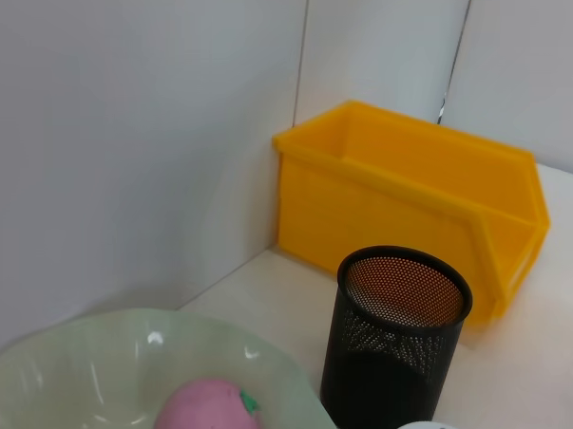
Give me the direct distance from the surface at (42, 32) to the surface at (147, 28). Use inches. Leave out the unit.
2.8
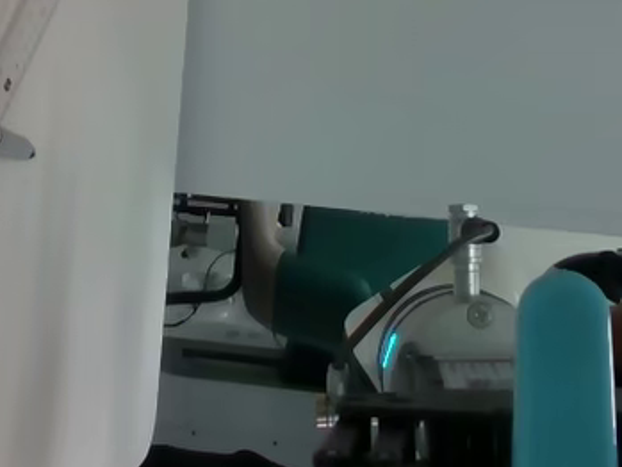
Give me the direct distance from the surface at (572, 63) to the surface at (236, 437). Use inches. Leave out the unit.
56.6
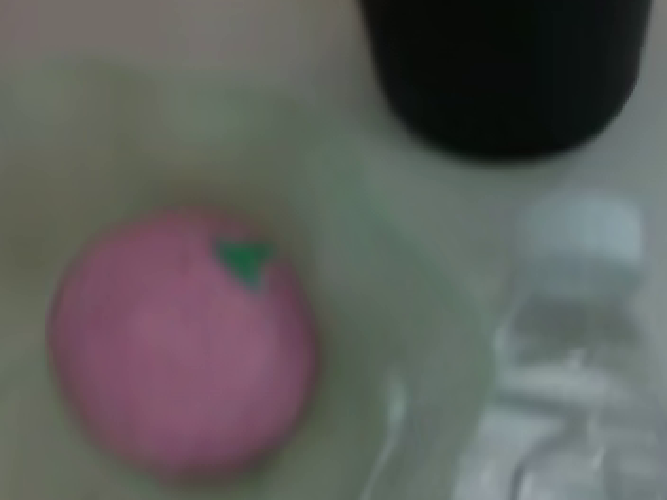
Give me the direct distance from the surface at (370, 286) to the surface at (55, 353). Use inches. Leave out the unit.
3.0
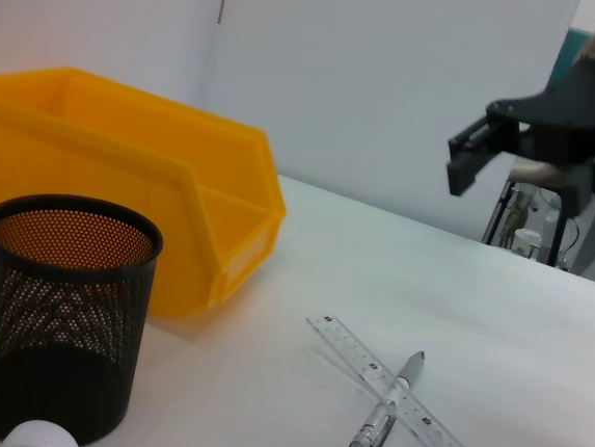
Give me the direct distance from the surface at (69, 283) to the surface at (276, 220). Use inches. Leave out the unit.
9.9
